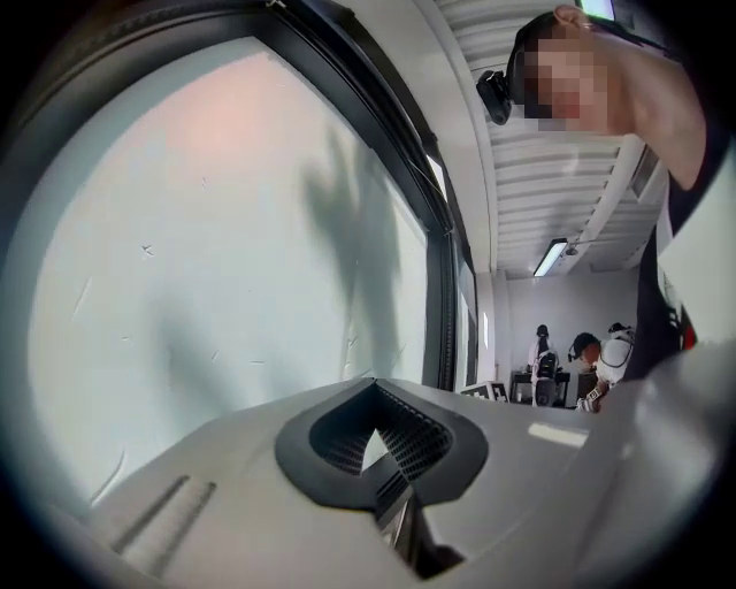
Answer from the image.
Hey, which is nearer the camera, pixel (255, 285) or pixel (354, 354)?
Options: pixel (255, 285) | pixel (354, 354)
pixel (255, 285)
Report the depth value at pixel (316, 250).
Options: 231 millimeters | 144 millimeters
231 millimeters
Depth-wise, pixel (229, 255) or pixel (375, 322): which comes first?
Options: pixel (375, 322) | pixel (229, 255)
pixel (229, 255)
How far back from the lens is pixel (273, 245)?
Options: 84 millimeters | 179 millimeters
179 millimeters
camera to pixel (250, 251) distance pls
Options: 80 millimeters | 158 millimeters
158 millimeters
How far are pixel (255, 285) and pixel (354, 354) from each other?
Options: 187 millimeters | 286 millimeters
187 millimeters
